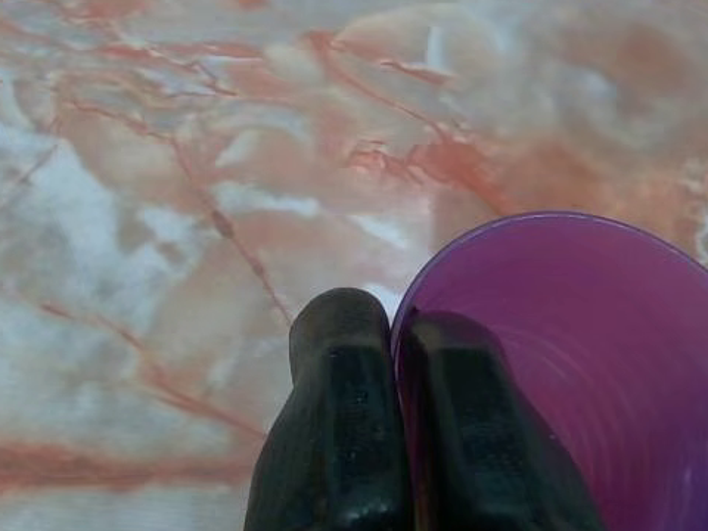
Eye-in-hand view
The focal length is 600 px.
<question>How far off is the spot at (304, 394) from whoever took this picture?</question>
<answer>It's roughly 70 mm from the lens.</answer>
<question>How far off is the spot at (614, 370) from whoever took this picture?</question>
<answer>It's roughly 127 mm from the lens.</answer>
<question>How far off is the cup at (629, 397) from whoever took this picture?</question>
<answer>It's roughly 126 mm from the lens.</answer>
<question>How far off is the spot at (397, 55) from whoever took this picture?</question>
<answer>It's roughly 272 mm from the lens.</answer>
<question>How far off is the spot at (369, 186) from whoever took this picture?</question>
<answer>It's roughly 230 mm from the lens.</answer>
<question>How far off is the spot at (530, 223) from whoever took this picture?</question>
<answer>It's roughly 114 mm from the lens.</answer>
